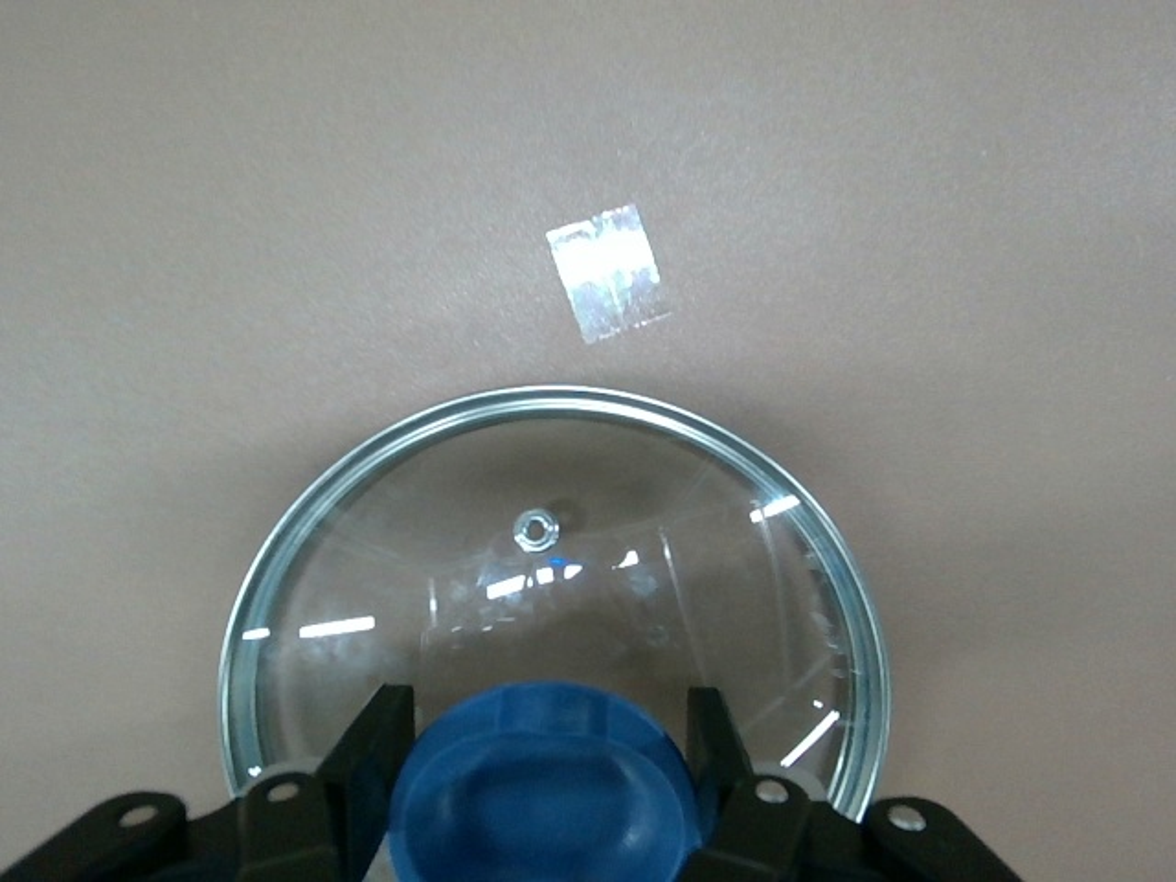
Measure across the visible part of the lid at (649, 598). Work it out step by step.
Actual size ≈ 15.7 cm
Edge pixels: (244, 582), (871, 607)
Size in pixels = √((871 - 244)² + (607 - 582)²) = 627 px
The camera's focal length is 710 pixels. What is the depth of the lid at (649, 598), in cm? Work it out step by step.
Distance = focal length · actual size / size in pixels = 710 · 15.7 / 627 = 17.8 cm
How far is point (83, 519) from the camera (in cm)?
18.0
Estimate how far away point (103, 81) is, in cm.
16.5
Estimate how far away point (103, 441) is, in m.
0.177
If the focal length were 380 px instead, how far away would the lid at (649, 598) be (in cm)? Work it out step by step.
Distance = focal length · actual size / size in pixels = 380 · 15.7 / 627 = 9.5 cm
